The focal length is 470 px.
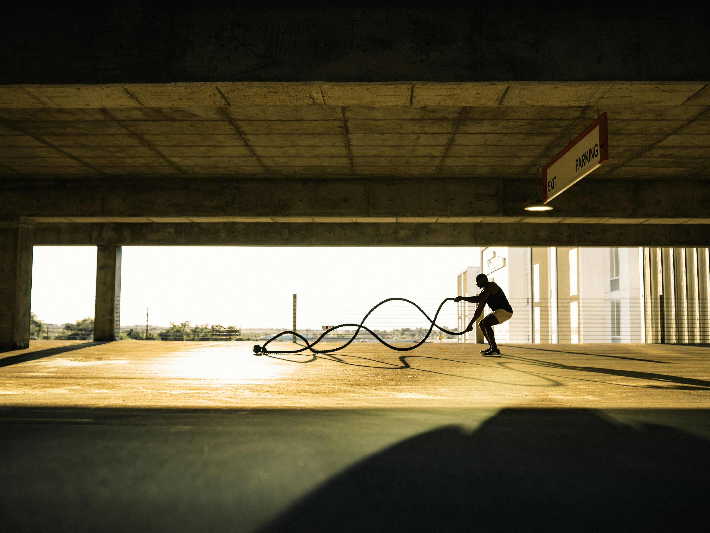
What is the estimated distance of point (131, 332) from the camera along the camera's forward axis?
62.2 feet

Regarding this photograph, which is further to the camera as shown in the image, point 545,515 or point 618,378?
point 618,378

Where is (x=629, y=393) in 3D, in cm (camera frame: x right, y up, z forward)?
(288, -133, 487)

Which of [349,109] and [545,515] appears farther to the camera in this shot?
[349,109]

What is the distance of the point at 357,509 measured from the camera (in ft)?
6.72

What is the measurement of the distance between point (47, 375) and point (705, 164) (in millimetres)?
11540

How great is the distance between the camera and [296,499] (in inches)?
84.0

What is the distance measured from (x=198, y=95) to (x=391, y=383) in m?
3.99

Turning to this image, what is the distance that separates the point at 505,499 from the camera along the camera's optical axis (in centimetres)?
217

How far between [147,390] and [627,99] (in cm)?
632

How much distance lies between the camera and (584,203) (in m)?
10.1

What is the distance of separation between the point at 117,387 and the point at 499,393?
13.7 ft

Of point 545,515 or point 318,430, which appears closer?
point 545,515

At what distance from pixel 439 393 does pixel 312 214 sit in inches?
245

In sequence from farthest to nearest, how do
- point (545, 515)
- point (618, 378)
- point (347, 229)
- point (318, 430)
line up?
1. point (347, 229)
2. point (618, 378)
3. point (318, 430)
4. point (545, 515)

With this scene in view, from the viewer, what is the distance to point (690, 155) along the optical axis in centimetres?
832

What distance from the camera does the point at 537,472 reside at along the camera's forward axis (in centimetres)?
250

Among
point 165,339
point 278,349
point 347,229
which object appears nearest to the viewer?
point 278,349

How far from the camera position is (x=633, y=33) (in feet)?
15.6

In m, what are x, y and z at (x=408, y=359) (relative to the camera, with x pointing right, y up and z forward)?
(1.04, -1.79, 9.01)

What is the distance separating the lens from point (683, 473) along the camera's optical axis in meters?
2.48

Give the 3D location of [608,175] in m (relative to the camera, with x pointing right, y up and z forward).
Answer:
(5.32, 1.91, 9.74)

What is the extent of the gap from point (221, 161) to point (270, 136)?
1.88 m
